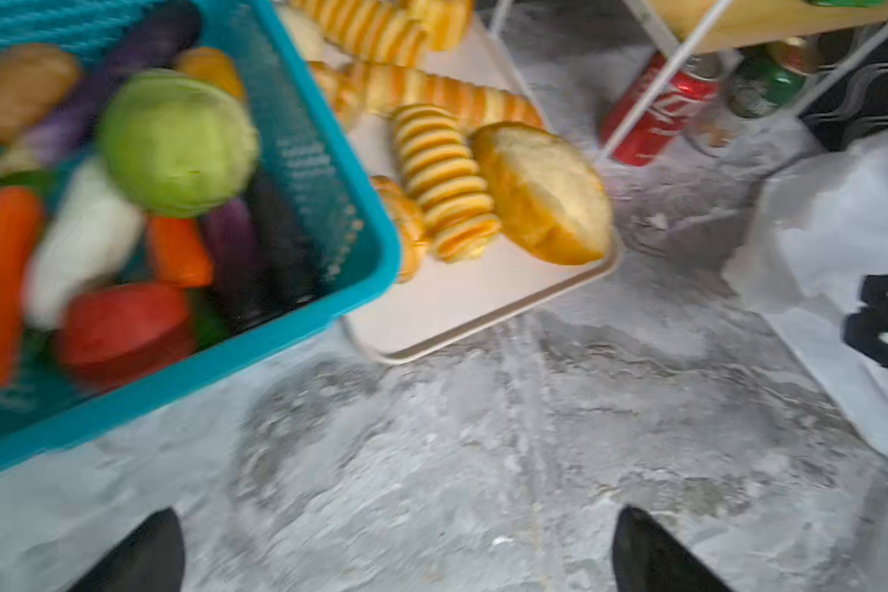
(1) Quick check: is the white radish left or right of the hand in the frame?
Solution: left
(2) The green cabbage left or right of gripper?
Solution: left
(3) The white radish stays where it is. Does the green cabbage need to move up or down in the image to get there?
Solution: down
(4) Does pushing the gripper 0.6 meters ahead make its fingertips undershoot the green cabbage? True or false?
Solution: False.
